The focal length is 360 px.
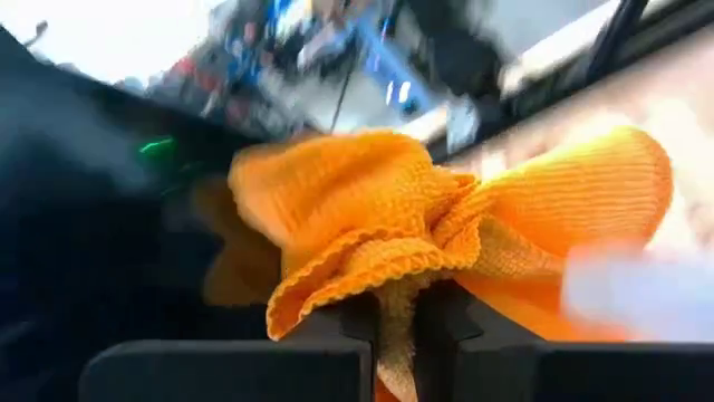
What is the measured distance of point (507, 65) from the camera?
469mm

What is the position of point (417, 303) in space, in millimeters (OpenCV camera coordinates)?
(13, 21, 78)

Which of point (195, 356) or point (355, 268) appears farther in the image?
point (355, 268)

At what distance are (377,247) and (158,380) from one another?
51mm

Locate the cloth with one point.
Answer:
(393,315)

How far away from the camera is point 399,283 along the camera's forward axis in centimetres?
8.0

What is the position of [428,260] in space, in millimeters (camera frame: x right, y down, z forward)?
(15, 12, 76)

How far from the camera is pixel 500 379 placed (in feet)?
0.14

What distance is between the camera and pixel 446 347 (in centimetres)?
6.2

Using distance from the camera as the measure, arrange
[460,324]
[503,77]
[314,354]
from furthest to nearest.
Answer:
1. [503,77]
2. [460,324]
3. [314,354]

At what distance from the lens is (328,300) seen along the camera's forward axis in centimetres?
7.2

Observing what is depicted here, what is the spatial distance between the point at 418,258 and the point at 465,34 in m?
0.45

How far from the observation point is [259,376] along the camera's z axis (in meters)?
0.04

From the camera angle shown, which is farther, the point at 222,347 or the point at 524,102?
the point at 524,102

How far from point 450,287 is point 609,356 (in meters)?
0.04

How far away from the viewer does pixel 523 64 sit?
18.85 inches

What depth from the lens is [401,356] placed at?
0.272 feet

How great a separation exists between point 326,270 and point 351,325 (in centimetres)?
2.3
